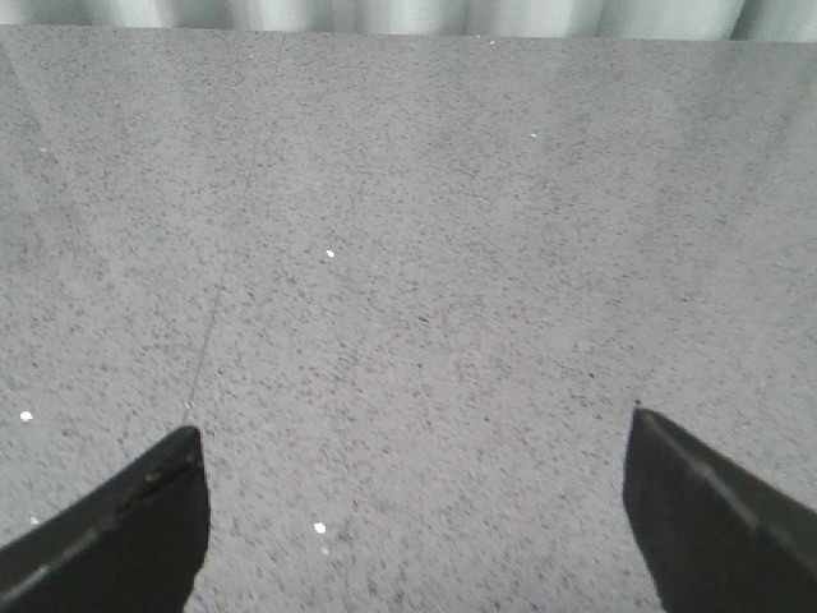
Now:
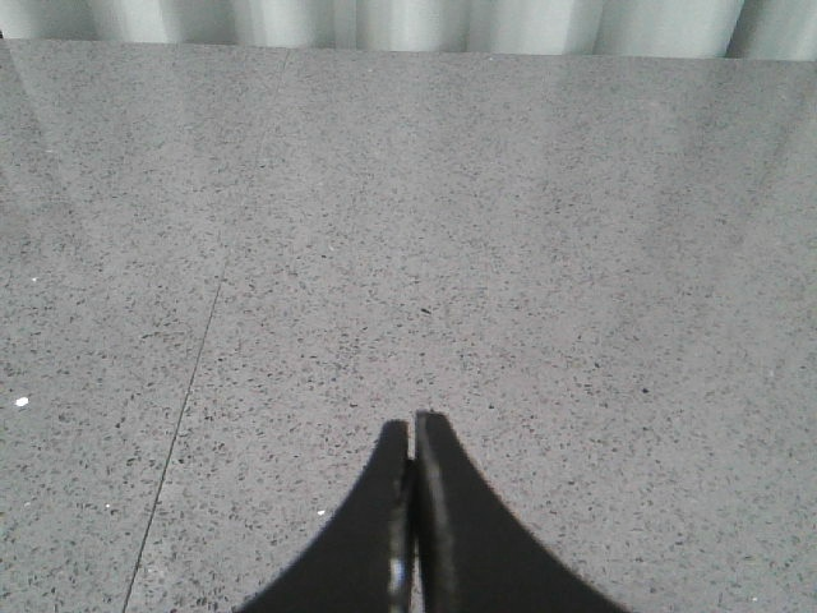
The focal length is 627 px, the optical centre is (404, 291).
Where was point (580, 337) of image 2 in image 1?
[575, 347]
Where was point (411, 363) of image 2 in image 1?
[409, 374]
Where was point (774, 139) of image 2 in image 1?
[777, 131]
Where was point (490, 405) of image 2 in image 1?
[486, 418]
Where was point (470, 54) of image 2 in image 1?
[470, 37]
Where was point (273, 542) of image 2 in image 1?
[273, 558]
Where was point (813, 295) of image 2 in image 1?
[809, 300]
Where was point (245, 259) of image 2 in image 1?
[244, 266]
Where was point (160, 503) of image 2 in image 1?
hidden
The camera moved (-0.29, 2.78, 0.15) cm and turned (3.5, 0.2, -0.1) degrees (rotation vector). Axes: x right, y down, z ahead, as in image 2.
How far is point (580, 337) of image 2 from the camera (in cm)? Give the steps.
Match in image 1: (575, 347)
Lens distortion: small
Corrected for the turn = (575, 347) rotated by (-3.5, -0.2, 0.1) degrees = (574, 386)
Parallax in y = 386 − 337 = 49 px
Pixels from centre = 386 − 291 = 95 px
Depth = (focal length × move down − pixels from centre × move ahead) / parallax = (627 × 2.78 − 95 × 0.15) / 49 = (1743.06 − 14.25) / 49 = 1728.81 / 49 = 35.3 cm
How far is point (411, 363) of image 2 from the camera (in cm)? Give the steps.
Match in image 1: (409, 374)
Lens distortion: small
Corrected for the turn = (409, 374) rotated by (-3.5, -0.2, 0.1) degrees = (407, 413)
Parallax in y = 413 − 363 = 50 px
Pixels from centre = 413 − 291 = 122 px
Depth = (focal length × move down − pixels from centre × move ahead) / parallax = (627 × 2.78 − 122 × 0.15) / 50 = (1743.06 − 18.3) / 50 = 1724.76 / 50 = 34.5 cm
